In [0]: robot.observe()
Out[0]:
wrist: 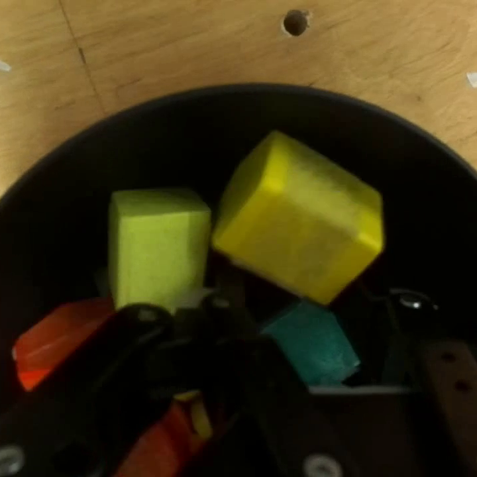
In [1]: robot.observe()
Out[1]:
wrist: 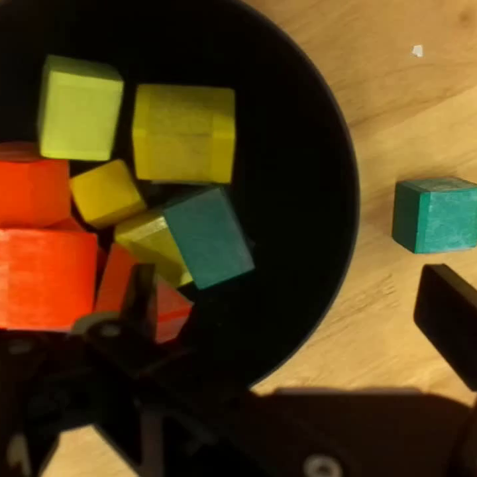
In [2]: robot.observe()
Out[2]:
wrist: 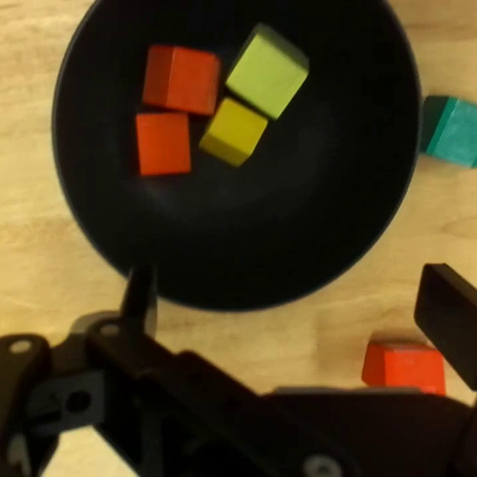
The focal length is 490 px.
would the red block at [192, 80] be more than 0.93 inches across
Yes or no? Yes.
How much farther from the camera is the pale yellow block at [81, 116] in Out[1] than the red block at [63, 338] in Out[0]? 1.4 inches.
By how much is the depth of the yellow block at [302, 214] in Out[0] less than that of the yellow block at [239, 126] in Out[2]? 4.9 inches.
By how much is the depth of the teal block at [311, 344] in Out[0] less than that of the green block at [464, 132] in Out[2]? 4.4 inches.
